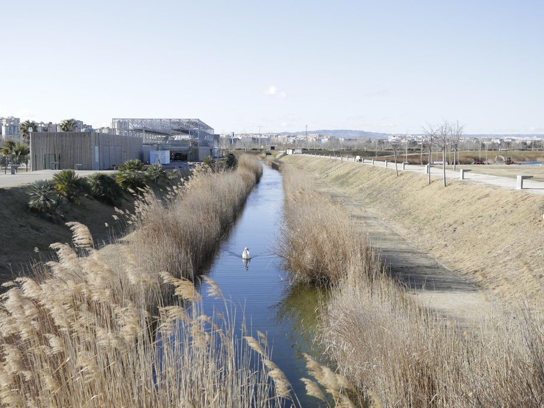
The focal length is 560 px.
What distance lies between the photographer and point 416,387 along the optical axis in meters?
6.08

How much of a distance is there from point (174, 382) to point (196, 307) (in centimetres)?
472

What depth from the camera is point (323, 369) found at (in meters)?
3.66

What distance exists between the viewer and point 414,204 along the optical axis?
24.9 m

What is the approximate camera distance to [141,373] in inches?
187

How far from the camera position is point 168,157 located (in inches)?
2220

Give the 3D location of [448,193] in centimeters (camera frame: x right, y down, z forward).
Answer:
(720, -44, 2324)

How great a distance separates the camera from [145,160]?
54.7 m

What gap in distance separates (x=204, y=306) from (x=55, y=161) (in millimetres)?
30551

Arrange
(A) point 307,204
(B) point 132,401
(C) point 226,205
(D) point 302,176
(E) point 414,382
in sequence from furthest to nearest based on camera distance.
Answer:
(D) point 302,176 → (C) point 226,205 → (A) point 307,204 → (E) point 414,382 → (B) point 132,401

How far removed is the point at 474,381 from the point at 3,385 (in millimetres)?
3904

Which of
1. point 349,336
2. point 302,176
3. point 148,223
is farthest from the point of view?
point 302,176

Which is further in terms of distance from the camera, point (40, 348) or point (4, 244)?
point (4, 244)

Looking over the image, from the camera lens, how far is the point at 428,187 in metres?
26.7

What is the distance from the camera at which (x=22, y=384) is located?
195 inches

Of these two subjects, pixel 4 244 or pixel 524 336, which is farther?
pixel 4 244

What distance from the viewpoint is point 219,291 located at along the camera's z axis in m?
5.27

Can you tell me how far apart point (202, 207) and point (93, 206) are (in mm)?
7233

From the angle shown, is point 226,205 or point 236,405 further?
point 226,205

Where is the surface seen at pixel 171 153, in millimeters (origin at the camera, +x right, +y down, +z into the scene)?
(-11979, -6073, 66834)

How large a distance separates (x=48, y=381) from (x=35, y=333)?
1537mm

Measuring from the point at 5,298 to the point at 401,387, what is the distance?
7.03m

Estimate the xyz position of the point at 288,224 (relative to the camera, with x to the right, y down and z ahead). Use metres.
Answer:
(0.47, 0.59, 16.17)
